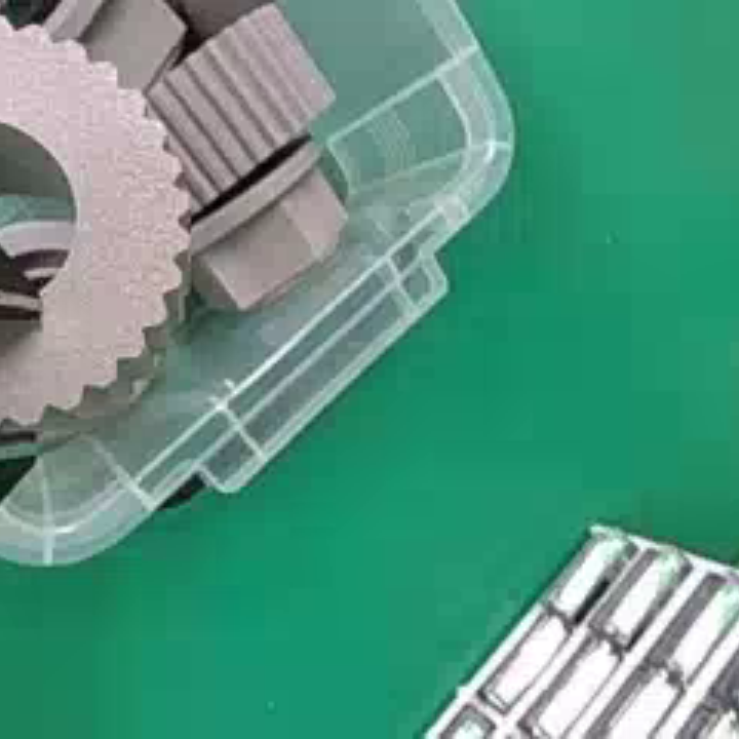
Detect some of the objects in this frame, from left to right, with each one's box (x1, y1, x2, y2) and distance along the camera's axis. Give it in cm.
- small gray ridged gear: [148, 6, 336, 212]; 27.8 cm
- gray plastic bolt: [191, 145, 348, 311]; 30.5 cm

